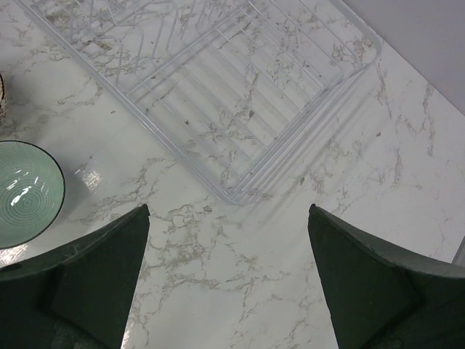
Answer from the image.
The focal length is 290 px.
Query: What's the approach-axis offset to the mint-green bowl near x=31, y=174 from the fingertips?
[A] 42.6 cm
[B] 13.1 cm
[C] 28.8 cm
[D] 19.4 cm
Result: [B] 13.1 cm
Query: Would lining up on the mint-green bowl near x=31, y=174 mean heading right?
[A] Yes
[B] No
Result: [B] No
